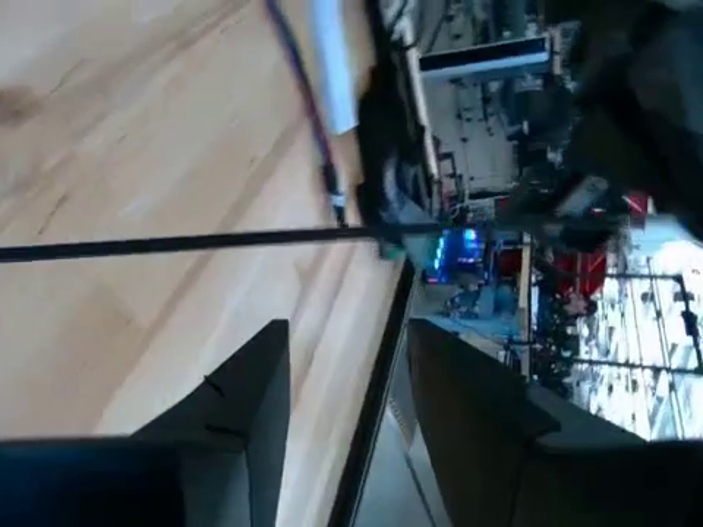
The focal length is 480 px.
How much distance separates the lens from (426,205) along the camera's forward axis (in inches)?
28.28

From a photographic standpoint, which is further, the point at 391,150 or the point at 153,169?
the point at 391,150

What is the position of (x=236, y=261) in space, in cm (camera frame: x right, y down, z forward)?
(-7.8, -0.2, 31.6)

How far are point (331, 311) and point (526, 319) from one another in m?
3.02

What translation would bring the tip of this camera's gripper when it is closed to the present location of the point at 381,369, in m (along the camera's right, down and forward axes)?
(0.034, 0.110, 0.471)

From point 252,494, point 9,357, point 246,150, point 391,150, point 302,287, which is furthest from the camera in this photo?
point 391,150

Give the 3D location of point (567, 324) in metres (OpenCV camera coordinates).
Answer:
(1.455, 0.412, 3.344)

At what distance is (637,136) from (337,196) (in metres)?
0.29

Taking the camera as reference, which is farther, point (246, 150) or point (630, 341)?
point (630, 341)

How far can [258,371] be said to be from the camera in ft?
0.25

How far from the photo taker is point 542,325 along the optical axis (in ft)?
11.03

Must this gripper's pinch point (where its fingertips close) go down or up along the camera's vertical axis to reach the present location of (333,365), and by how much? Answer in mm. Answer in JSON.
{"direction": "down", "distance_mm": 81}

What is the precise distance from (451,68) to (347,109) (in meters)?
3.01

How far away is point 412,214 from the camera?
2.025 ft

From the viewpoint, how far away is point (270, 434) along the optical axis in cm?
7.2

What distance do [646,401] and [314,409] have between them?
3380 millimetres

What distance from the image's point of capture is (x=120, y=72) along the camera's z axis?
22.6 cm

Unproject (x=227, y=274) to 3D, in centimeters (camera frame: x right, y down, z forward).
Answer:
(-8.2, 0.7, 30.8)

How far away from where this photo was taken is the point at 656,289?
10.755 feet

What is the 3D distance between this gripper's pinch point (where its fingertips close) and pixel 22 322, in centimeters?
15.1

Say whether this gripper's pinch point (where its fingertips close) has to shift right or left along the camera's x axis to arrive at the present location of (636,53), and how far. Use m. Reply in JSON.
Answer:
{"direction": "right", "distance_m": 0.111}

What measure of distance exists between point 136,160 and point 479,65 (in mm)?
3260

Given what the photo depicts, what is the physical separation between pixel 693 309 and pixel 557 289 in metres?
0.79

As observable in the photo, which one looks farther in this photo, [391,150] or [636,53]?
[391,150]

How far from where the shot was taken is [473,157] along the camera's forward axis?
454.6 cm

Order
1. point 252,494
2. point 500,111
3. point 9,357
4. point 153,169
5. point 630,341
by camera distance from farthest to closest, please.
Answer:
point 500,111, point 630,341, point 153,169, point 9,357, point 252,494

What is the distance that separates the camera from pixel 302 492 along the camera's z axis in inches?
15.94
